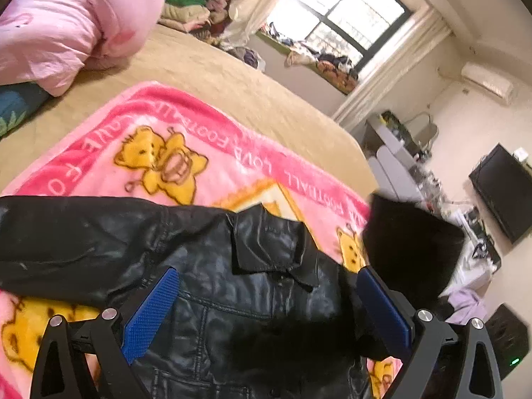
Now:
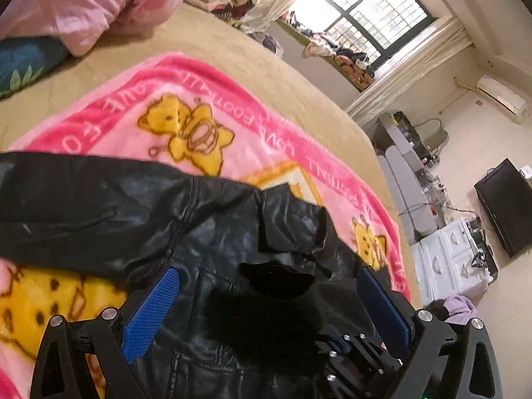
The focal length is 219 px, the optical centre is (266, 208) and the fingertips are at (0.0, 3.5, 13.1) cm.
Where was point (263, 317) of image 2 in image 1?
[239, 335]
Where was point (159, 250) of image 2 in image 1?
[135, 280]
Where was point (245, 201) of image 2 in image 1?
[216, 226]
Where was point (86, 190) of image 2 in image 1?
[70, 228]
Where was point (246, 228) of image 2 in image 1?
[218, 253]
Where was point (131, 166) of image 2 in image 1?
[107, 204]
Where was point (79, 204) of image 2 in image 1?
[65, 242]
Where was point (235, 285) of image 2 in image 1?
[210, 307]
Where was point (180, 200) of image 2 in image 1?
[152, 233]
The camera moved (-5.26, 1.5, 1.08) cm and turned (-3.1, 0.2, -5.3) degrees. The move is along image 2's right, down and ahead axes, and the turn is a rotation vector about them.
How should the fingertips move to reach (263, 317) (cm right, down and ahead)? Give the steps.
Same point in image 1: (239, 335)
Lens distortion: too large to triangulate
Depth by eye ≈ 27.4 cm
Right of the camera ≈ -0.4 cm
Down from the camera ≈ 14.8 cm
From the fingertips = (right, down, depth) − fingertips = (-0.4, 14.8, 27.4) − (0.0, 3.5, 13.1) = (-0.4, 11.3, 14.3) cm
Would closing now pinch that exact spot? no
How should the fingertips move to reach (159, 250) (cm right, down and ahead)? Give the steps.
Same point in image 1: (135, 280)
Lens distortion: too large to triangulate
Depth by eye ≈ 22.3 cm
Right of the camera ≈ -12.1 cm
Down from the camera ≈ 4.7 cm
From the fingertips = (right, down, depth) − fingertips = (-12.1, 4.7, 22.3) − (0.0, 3.5, 13.1) = (-12.1, 1.2, 9.2) cm
Would closing now pinch that exact spot? no
